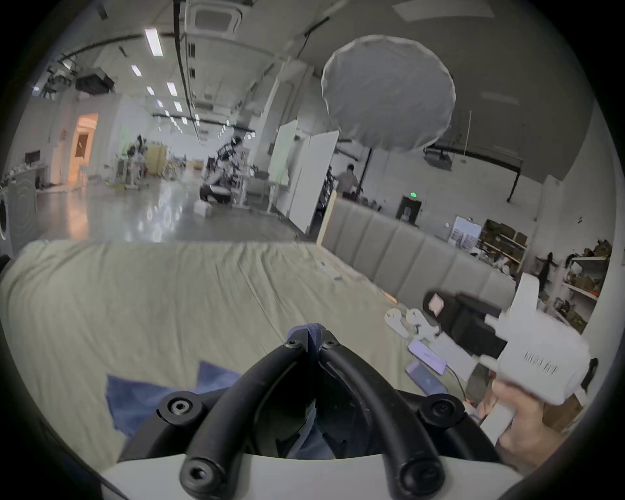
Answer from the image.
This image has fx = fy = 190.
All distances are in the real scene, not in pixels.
the spot at pixel (450, 218) → the spot at pixel (307, 99) length: 680cm.
Euclidean the spot at pixel (170, 266)–the spot at pixel (178, 298): 20cm.
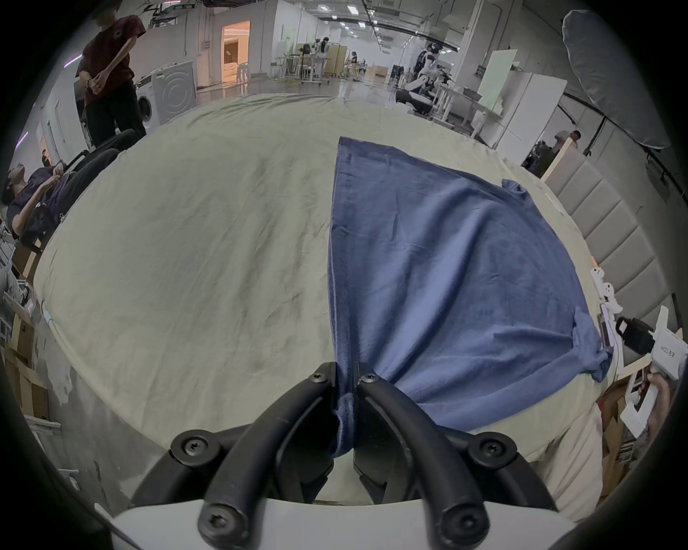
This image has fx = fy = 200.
the spot at pixel (451, 321) → the spot at pixel (191, 216) length: 34cm.
Euclidean the spot at pixel (239, 263)–the spot at pixel (424, 188): 31cm.
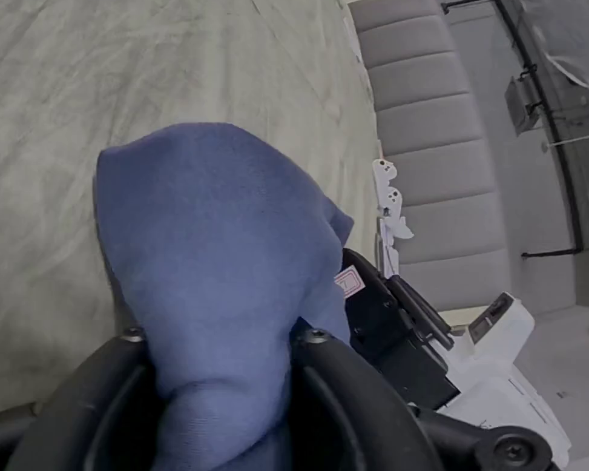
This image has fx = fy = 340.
the spot at pixel (280, 30) → the spot at pixel (398, 173) length: 82cm.
Euclidean the spot at pixel (88, 186)–the spot at pixel (382, 89): 113cm.
